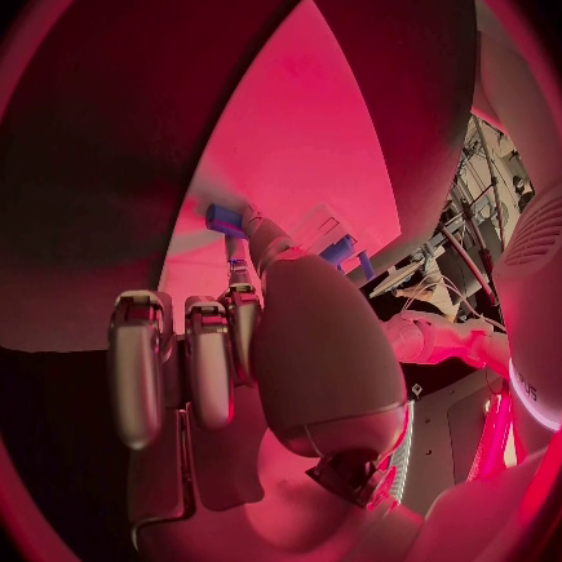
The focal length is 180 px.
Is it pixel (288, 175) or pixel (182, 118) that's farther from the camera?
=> pixel (288, 175)
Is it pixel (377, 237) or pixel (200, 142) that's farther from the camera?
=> pixel (377, 237)
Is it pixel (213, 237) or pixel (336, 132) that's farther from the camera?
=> pixel (213, 237)
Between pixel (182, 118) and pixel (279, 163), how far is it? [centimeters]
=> 6.3 cm
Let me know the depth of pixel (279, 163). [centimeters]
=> 10.4 cm
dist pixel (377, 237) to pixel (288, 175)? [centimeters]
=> 23.5 cm
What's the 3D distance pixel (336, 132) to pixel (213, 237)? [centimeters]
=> 11.4 cm
